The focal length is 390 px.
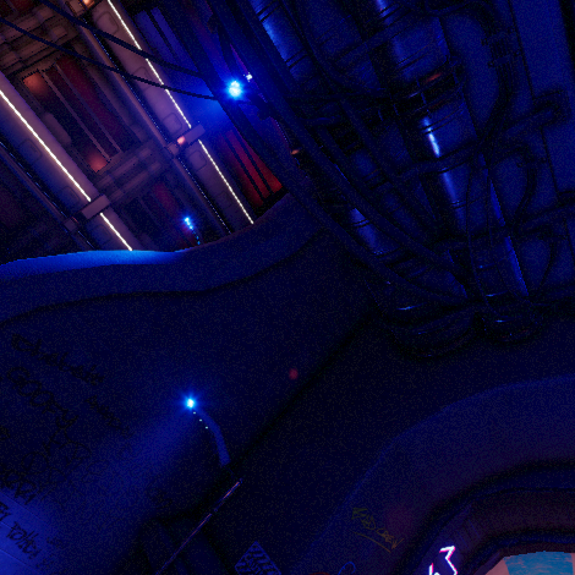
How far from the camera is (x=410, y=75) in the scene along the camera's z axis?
5926 mm

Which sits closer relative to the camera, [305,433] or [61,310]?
[61,310]

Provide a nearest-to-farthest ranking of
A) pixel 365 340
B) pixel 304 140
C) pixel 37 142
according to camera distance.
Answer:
pixel 304 140, pixel 365 340, pixel 37 142

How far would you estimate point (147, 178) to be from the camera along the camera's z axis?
14.8 meters

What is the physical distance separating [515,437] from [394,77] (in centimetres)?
700

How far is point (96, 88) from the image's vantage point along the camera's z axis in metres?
13.9

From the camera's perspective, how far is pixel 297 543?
6.76 m

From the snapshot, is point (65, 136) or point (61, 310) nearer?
point (61, 310)

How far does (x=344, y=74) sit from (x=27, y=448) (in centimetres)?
828

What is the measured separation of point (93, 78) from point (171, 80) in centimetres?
295

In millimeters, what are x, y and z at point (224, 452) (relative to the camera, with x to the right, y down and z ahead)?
(-1104, 2862, 6537)

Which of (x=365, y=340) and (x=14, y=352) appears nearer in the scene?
(x=14, y=352)

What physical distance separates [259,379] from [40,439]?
4.72 meters

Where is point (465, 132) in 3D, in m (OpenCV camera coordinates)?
(2.62, -2.28, 6.31)

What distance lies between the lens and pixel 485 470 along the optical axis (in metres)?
8.52

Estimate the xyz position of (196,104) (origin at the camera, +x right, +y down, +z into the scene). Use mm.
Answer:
(-3761, -7358, 16044)

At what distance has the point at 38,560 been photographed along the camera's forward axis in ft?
22.0

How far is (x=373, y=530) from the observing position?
296 inches

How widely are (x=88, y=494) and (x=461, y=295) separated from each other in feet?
28.0

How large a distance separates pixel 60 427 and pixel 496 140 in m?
8.55

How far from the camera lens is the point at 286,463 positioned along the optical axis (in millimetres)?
8342

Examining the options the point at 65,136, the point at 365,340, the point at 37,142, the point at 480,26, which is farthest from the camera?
the point at 65,136

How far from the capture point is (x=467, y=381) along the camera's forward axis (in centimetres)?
787
